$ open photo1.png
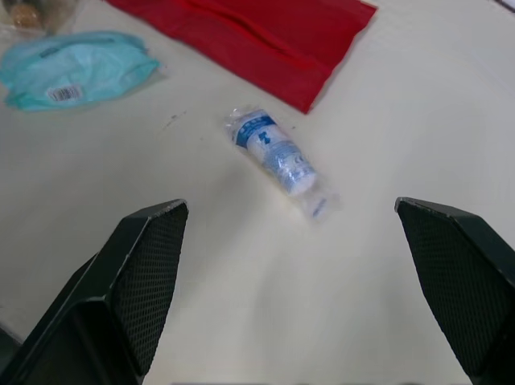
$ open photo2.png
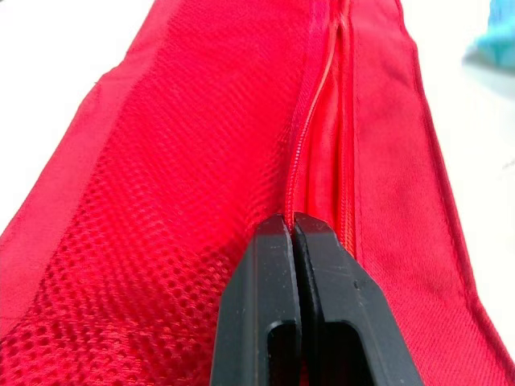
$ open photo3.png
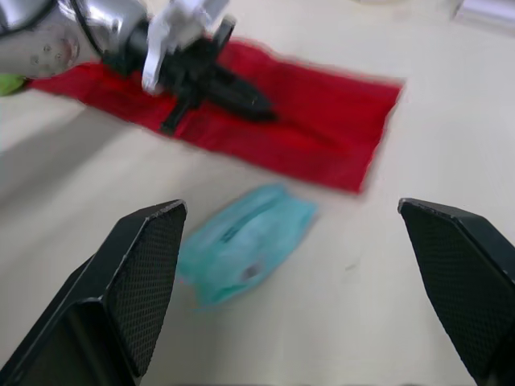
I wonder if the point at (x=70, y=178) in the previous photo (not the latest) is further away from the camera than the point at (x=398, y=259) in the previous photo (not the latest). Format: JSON {"result": true}
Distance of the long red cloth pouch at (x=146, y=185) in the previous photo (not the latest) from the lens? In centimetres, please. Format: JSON {"result_cm": 12.0}
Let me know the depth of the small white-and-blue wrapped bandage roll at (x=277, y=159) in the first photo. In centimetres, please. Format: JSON {"result_cm": 22.6}
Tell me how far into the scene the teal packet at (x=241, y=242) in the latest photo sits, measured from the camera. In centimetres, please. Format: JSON {"result_cm": 21.4}
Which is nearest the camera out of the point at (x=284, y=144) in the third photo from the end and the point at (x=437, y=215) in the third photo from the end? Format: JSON {"result": "point at (x=437, y=215) in the third photo from the end"}
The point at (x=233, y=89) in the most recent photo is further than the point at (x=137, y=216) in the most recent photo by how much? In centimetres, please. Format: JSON {"result_cm": 22.1}
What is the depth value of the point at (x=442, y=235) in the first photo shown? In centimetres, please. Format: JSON {"result_cm": 7.6}
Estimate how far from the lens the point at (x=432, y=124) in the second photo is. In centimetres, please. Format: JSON {"result_cm": 14.6}
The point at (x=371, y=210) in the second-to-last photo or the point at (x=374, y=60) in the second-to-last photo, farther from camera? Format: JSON {"result": "point at (x=374, y=60) in the second-to-last photo"}
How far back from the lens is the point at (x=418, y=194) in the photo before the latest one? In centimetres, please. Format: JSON {"result_cm": 12.1}
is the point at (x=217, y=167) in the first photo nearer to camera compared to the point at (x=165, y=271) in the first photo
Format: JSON {"result": false}
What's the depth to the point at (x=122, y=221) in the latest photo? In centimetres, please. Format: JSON {"result_cm": 7.7}
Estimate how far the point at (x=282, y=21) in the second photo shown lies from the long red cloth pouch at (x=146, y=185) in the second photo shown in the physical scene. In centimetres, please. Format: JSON {"result_cm": 10.8}
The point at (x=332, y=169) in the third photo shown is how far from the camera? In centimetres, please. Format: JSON {"result_cm": 26.9}
